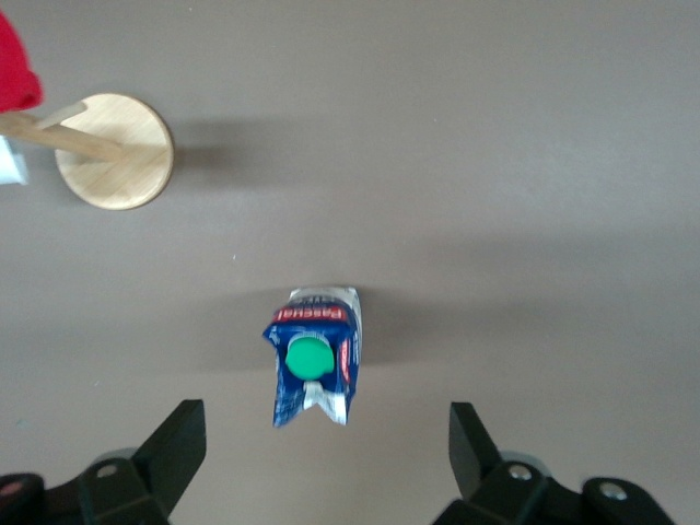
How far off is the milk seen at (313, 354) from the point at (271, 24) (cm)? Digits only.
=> 36.7
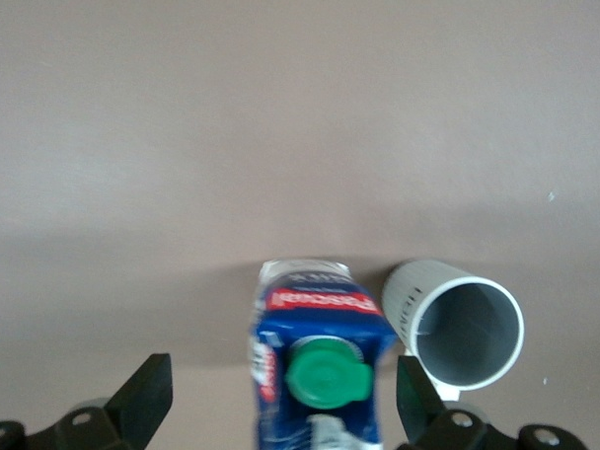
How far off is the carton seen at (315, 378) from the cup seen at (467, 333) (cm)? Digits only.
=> 20.5
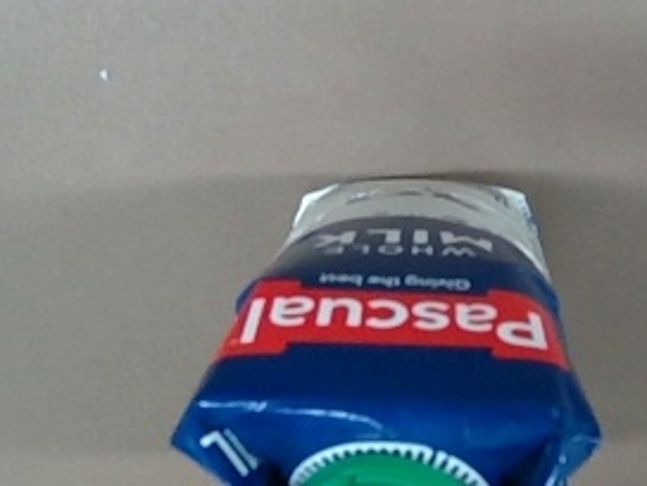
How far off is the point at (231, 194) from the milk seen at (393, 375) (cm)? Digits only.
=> 18.8
